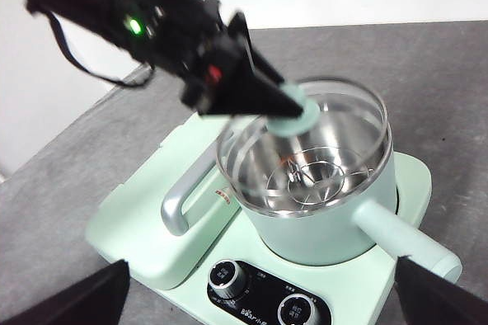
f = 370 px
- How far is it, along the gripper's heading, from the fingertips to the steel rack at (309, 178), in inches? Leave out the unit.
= 8.8
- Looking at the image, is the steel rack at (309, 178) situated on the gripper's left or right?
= right
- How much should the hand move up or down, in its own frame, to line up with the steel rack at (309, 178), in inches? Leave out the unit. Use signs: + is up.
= -2.1
